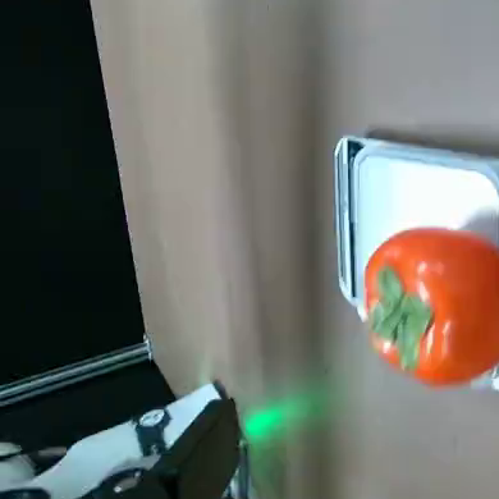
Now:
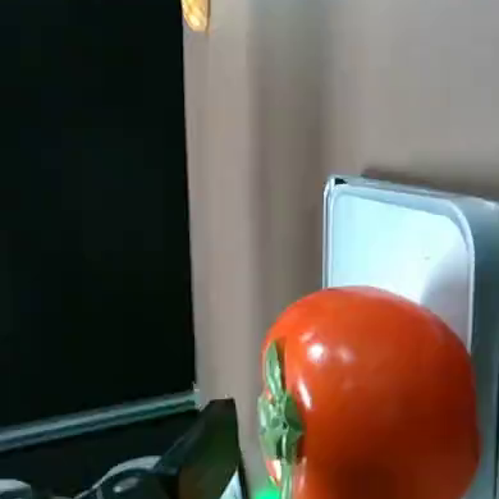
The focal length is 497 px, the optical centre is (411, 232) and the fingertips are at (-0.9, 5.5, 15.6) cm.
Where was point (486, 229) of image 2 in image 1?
out of view
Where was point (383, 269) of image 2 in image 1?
[419, 211]
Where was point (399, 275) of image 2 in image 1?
[440, 215]
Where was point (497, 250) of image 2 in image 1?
out of view
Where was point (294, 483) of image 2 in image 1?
[420, 346]
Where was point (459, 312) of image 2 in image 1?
[494, 238]
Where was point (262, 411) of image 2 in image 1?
[372, 314]
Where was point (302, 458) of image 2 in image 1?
[430, 329]
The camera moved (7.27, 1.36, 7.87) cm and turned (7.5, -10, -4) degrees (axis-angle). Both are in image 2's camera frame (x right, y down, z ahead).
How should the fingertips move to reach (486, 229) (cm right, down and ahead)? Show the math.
In image 1: out of view, so can't triangulate
Estimated depth ≈ 17.6 cm
Right of the camera = (x − centre x) × depth ÷ focal length = (486 − 411) × 17.6 ÷ 497 = 2.7 cm
Down from the camera = (y − centre y) × depth ÷ focal length = (229 − 232) × 17.6 ÷ 497 = -0.1 cm
Offset = (right, down, depth) − fingertips = (2.7, -0.1, 17.6) − (-0.9, 5.5, 15.6) = (3.6, -5.6, 2.0) cm
Is that point where the fingertips would close? no
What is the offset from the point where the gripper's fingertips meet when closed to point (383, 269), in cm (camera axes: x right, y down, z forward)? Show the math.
In image 1: (419, 211)
Lens distortion: small
Without the rotation = (419, 211) rotated by (-7.5, 10, 4) degrees = (506, 280)
Shift in x = 506 − 383 = 123 px
Pixels from centre = 506 − 411 = 95 px
Depth = (focal length × move right − pixels from centre × move ahead) ÷ shift = (497 × 7.27 − 95 × 7.87) ÷ 123 = (3613.19 − 747.65) ÷ 123 = 2865.54 ÷ 123 = 23.3 cm
Right of the camera = (x − centre x) × depth ÷ focal length = (383 − 411) × 23.3 ÷ 497 = -1.3 cm
Down from the camera = (y − centre y) × depth ÷ focal length = (269 − 232) × 23.3 ÷ 497 = 1.7 cm
Offset = (right, down, depth) − fingertips = (-1.3, 1.7, 23.3) − (-0.9, 5.5, 15.6) = (-0.4, -3.8, 7.7) cm
Is that point where the fingertips would close? no
